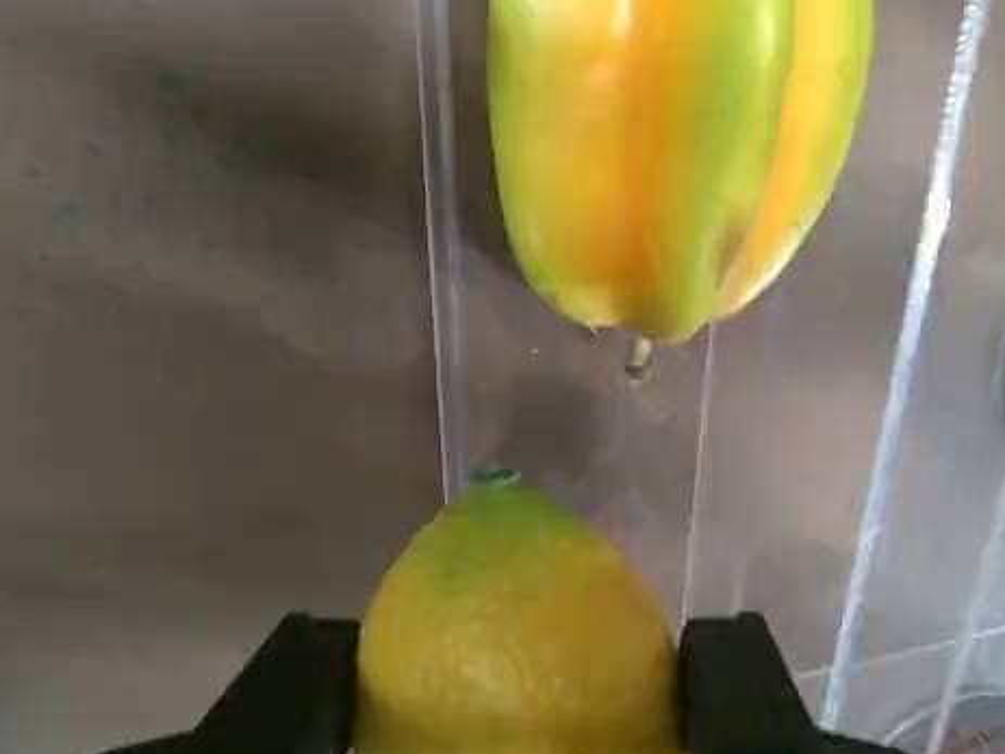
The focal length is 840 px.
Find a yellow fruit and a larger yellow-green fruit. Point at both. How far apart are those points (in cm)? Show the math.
Yellow fruit: pixel (515, 683), depth ≈ 11.8 cm
Larger yellow-green fruit: pixel (680, 83), depth ≈ 13.0 cm
Gap across the image ≈ 9.2 cm
Depth gap = 13.0 − 11.8 = 1.2 cm
Total distance = √(gap across the image² + depth gap²) = √(9.2² + 1.2²) = 9.3 cm
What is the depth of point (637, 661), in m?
0.126
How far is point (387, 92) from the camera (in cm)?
17.5
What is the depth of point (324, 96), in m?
0.172
